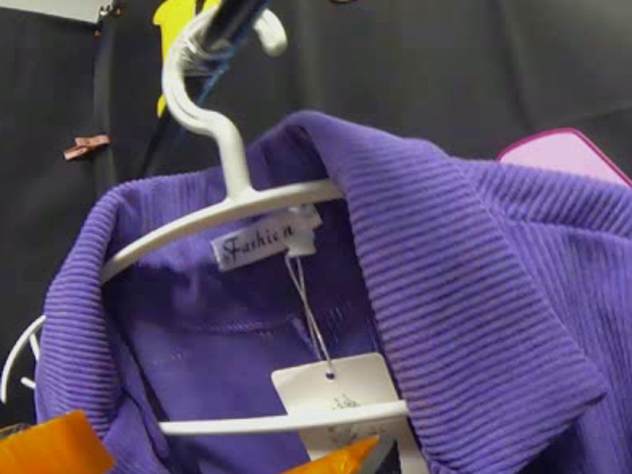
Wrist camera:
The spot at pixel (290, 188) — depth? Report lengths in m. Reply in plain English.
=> 0.187 m, roughly.
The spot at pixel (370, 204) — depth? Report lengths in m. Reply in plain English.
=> 0.149 m, roughly.
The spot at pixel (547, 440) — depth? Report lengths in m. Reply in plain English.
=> 0.124 m, roughly.
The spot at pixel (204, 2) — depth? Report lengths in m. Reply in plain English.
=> 0.924 m, roughly.
